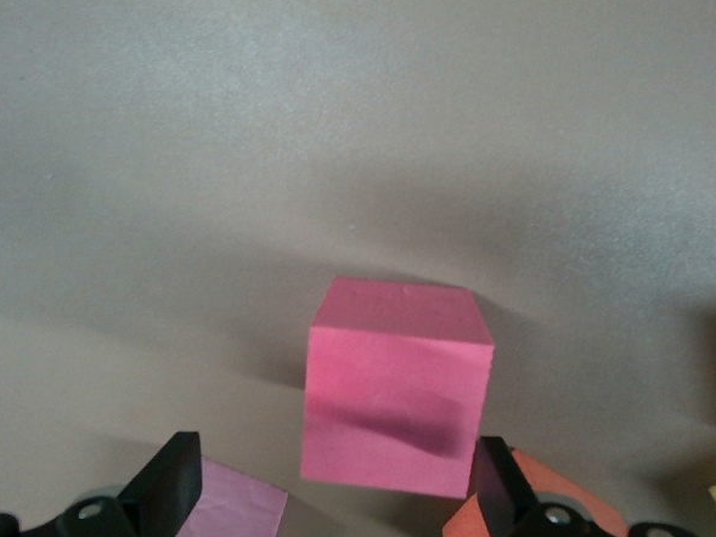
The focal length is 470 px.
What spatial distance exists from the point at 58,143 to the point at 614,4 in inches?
9.06

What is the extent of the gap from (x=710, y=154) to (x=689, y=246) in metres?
0.037

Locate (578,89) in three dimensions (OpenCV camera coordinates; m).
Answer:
(0.086, -0.070, 0.182)

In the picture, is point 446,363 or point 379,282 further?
point 379,282

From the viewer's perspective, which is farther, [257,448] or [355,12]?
[257,448]

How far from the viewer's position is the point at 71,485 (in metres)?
0.250

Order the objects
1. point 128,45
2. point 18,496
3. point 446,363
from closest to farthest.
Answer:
1. point 446,363
2. point 128,45
3. point 18,496

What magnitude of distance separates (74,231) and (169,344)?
0.066 metres

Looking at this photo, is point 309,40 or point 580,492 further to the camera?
point 580,492

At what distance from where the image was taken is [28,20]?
0.637 ft

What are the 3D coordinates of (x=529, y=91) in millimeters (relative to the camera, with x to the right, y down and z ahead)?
(67, -69, 184)

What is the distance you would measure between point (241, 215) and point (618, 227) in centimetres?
16.0

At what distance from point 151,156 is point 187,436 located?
0.121 meters

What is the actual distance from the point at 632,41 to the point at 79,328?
268 mm

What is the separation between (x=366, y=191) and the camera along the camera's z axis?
0.199m

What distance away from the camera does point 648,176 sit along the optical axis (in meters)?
0.187

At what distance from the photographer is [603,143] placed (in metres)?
0.186

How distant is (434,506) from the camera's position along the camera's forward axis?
0.769 ft

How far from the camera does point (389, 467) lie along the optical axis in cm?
16.2

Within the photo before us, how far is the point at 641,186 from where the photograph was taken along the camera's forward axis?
18.9 cm

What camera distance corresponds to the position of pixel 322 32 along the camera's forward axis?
185mm

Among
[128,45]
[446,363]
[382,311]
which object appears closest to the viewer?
[446,363]

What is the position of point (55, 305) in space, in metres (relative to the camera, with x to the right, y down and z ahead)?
(-0.143, 0.018, 0.225)
